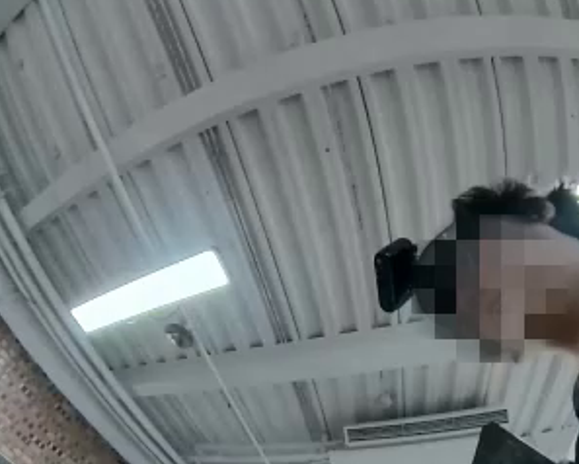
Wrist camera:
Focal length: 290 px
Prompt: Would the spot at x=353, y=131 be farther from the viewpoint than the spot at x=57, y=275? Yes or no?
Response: no

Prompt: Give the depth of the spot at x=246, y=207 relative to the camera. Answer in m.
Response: 1.86

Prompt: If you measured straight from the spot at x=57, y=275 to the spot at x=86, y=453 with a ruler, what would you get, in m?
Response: 1.64

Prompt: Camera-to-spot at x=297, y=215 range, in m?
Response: 1.84

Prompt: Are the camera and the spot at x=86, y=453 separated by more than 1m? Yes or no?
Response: yes

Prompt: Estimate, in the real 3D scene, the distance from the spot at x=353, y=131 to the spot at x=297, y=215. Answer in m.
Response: 0.57

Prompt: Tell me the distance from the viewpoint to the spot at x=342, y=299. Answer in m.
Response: 1.96

